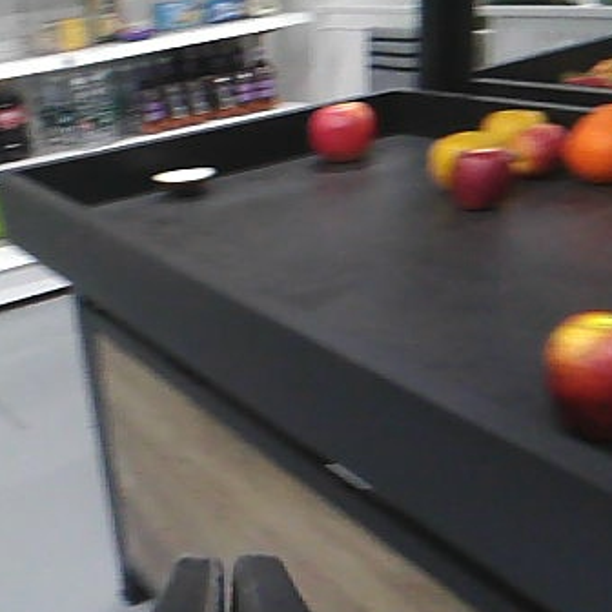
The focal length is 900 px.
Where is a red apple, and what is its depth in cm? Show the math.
Pixel: (603, 354)
Opposite edges: (605, 312), (605, 441)
Span in pixels = 441 - 312 = 129 px
Actual span ~ 8.6 cm
Depth = focal length * actual span / span in pixels = 900 * 8.6 / 129 = 60.0 cm
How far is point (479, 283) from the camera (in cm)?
89.9
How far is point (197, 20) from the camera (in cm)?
328.1
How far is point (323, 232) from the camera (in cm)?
110.2
